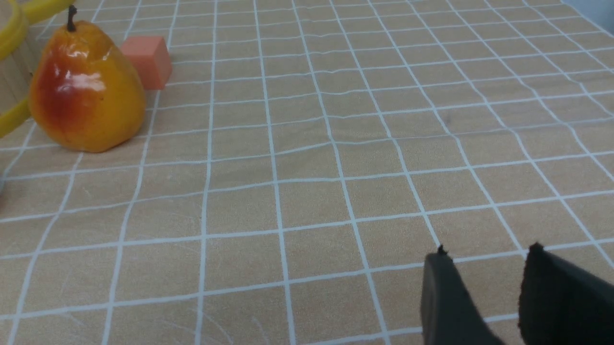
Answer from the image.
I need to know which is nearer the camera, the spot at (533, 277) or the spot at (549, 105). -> the spot at (533, 277)
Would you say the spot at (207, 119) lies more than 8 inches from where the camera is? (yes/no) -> yes
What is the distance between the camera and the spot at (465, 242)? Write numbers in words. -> ten inches
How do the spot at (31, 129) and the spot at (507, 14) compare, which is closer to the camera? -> the spot at (31, 129)
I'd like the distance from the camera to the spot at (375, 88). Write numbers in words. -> sixteen inches
